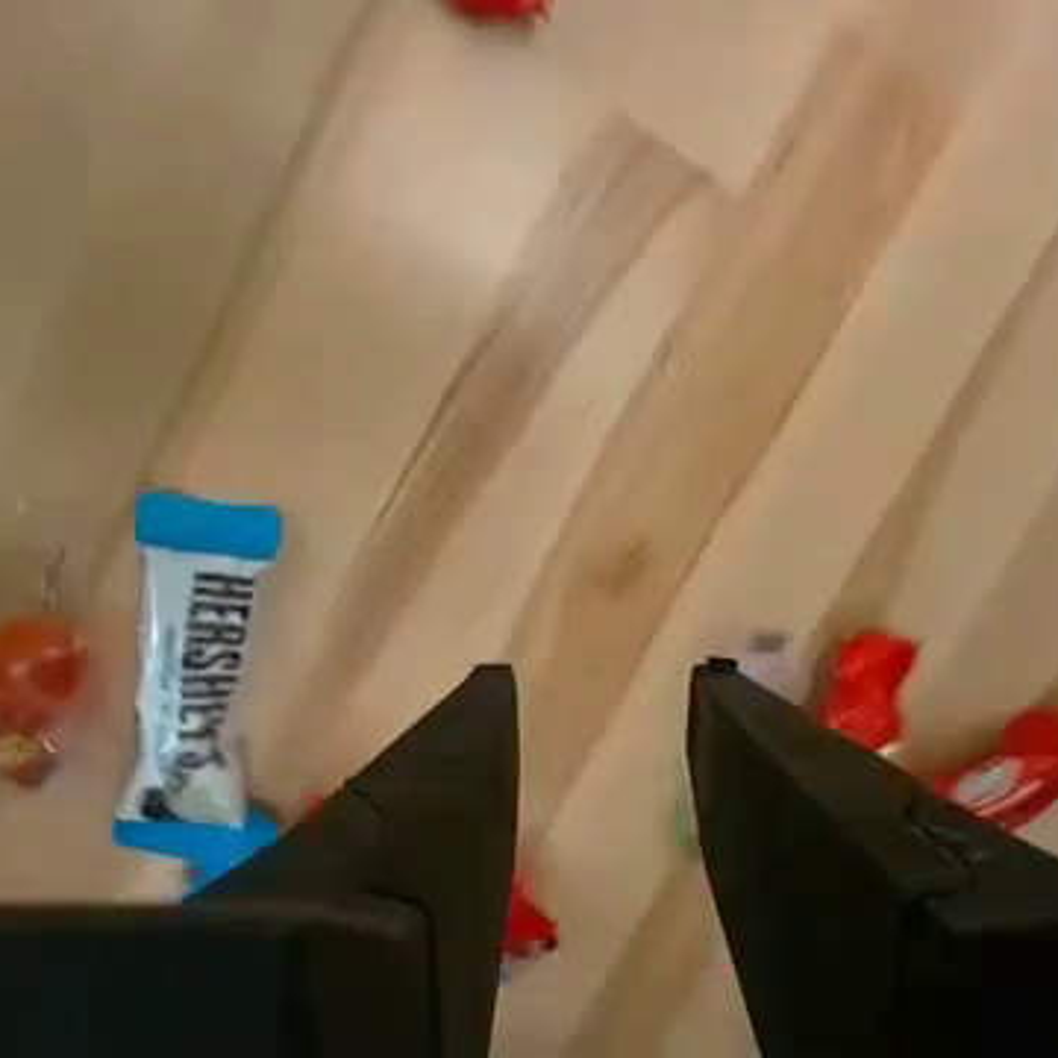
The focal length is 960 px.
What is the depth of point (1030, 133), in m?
0.251
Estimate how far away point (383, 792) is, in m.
0.073
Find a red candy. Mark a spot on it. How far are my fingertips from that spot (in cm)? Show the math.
Where the fingertips would meet: at (607, 704), depth: about 11.0 cm
Red candy: at (1050, 759), depth: about 29.2 cm
Forward = object depth - fingertip depth = 29.2 - 11.0 = 18.2 cm
Right of the fingertips: about 15.4 cm
Down from the fingertips: about 4.9 cm
Distance = sqrt(forward^2 + right^2 + down^2) = sqrt(18.2^2 + 15.4^2 + 4.9^2) = 24.3 cm
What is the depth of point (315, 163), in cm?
21.5
